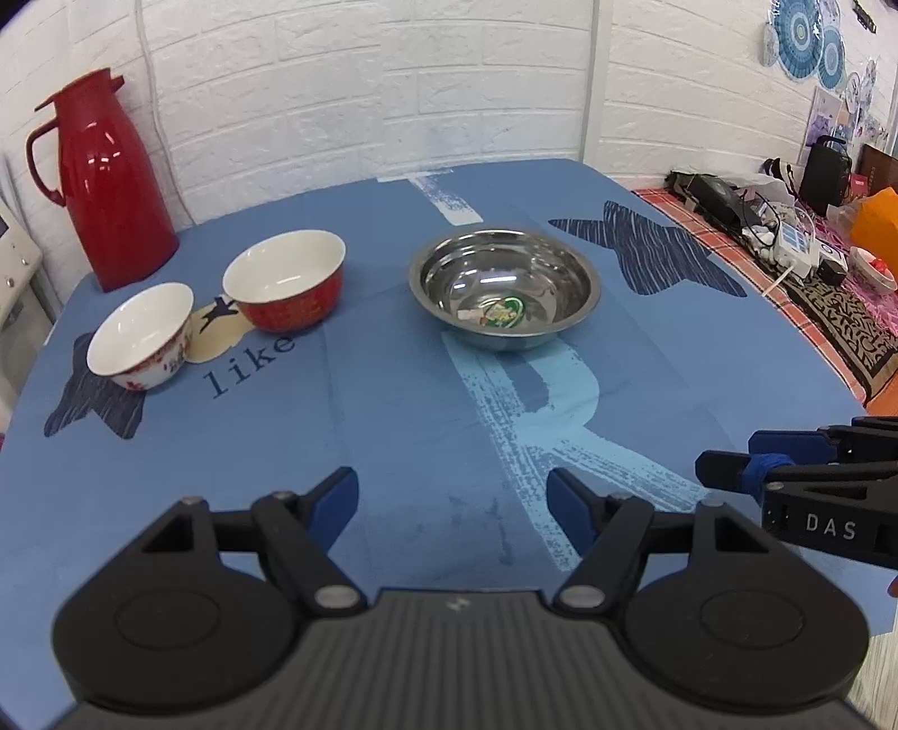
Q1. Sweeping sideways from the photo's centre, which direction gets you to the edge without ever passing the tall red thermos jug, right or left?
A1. right

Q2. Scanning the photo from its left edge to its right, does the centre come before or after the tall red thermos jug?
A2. after

